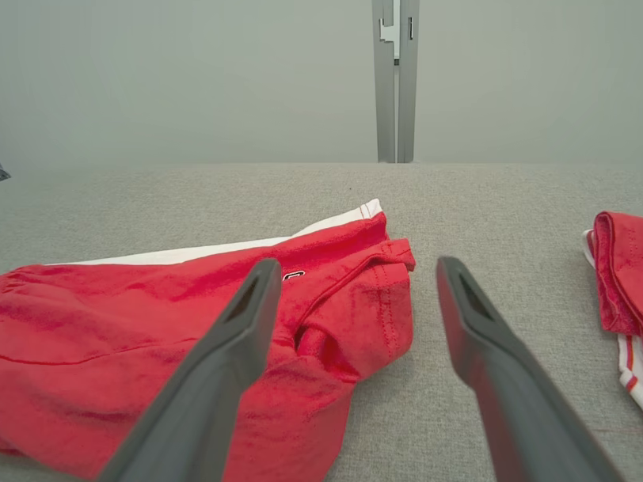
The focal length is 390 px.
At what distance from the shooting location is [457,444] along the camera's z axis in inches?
7.90

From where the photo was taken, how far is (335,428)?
19.5 cm

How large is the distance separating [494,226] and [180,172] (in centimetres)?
39.8

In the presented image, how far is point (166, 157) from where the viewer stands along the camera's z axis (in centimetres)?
91.3

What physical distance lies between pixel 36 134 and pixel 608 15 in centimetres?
120.4

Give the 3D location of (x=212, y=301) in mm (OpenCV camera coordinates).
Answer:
(-81, 45, 296)

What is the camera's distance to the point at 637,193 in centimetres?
37.7

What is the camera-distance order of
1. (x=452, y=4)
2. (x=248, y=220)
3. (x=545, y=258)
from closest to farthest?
(x=545, y=258)
(x=248, y=220)
(x=452, y=4)

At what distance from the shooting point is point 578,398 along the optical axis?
0.210m

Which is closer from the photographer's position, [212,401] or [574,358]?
[212,401]

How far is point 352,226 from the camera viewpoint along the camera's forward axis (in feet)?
1.035

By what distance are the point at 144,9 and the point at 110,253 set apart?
0.597 m

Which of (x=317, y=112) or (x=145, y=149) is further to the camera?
(x=145, y=149)

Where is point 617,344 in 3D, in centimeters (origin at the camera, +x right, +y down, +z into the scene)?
(18.6, 6.5, 23.1)

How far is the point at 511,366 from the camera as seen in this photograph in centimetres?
7.2

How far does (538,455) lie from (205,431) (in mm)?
54

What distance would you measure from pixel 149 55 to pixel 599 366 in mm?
879

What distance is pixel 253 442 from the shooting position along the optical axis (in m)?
0.176

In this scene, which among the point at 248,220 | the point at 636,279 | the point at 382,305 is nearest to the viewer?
the point at 382,305

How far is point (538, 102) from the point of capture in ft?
2.227

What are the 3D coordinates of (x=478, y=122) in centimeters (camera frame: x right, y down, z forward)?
(29.9, -22.6, 72.2)

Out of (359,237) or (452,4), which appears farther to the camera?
(452,4)

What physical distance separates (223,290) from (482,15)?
62.6cm
